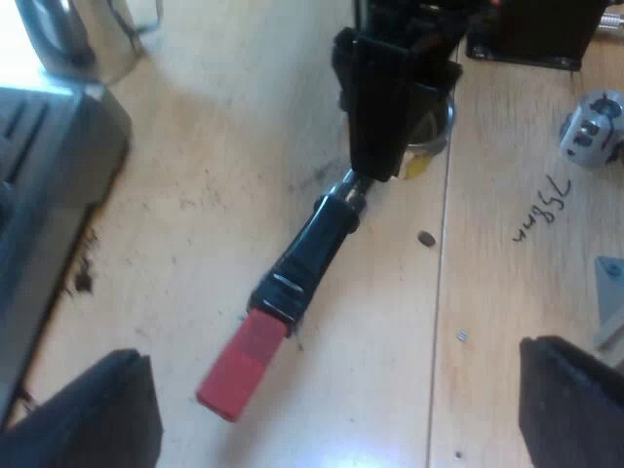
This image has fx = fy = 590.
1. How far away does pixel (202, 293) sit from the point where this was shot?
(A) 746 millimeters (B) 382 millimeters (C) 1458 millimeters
(B)
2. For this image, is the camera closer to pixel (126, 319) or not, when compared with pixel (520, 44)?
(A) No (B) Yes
(B)
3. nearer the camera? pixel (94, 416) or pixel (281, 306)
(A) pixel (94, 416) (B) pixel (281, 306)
(A)
